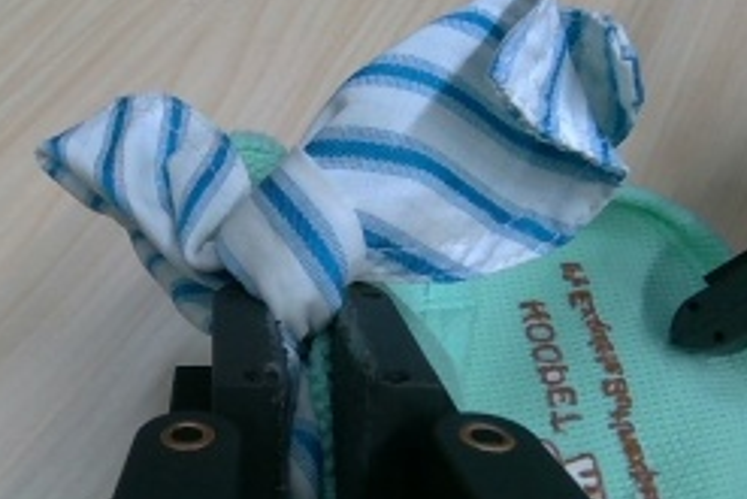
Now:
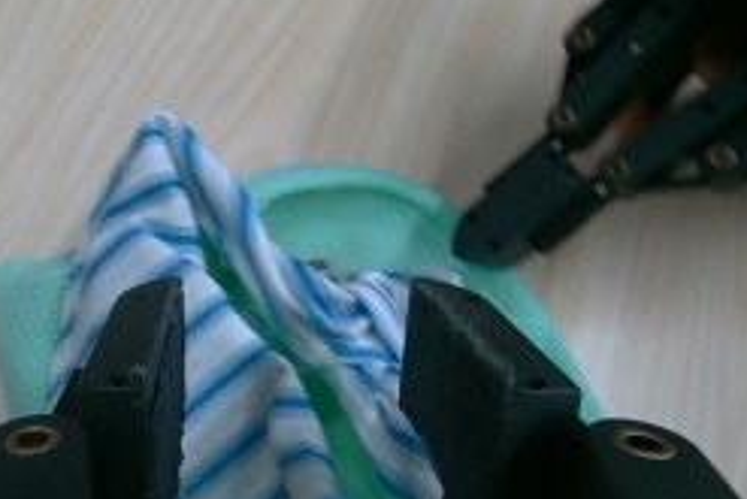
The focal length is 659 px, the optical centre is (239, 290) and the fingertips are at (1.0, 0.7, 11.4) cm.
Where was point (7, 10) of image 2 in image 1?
[269, 16]
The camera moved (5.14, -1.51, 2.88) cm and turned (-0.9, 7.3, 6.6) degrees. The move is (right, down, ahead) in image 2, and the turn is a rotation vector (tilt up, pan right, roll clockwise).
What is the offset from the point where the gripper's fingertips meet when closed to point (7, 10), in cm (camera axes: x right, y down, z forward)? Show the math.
Same point in image 1: (269, 16)
Lens distortion: small
Corrected for the turn = (269, 16) rotated by (0.9, -7.3, -6.6) degrees = (152, 5)
Disparity in x = 152 - 7 = 145 px
Pixels from centre = 152 - 239 = -87 px
Depth = (focal length * move right - pixels from centre * move ahead) / disparity = (659 * 5.14 - (-87) * 2.88) / 145 = (3387.26 - (-250.56)) / 145 = 3637.82 / 145 = 25.1 cm
Right of the camera = (x - centre x) * depth / focal length = (7 - 239) * 25.1 / 659 = -8.8 cm
Down from the camera = (y - centre y) * depth / focal length = (10 - 290) * 25.1 / 659 = -10.7 cm
Offset = (right, down, depth) - fingertips = (-8.8, -10.7, 25.1) - (1.0, 0.7, 11.4) = (-9.8, -11.4, 13.7) cm
Would closing now pinch that exact spot? no
